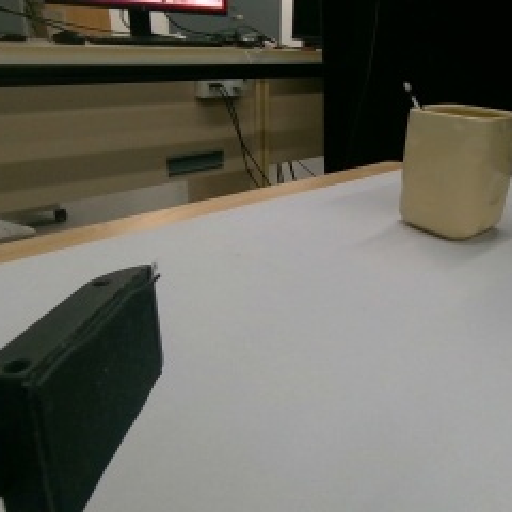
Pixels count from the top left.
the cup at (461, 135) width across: 9.7 cm.
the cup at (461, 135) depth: 38.0 cm.
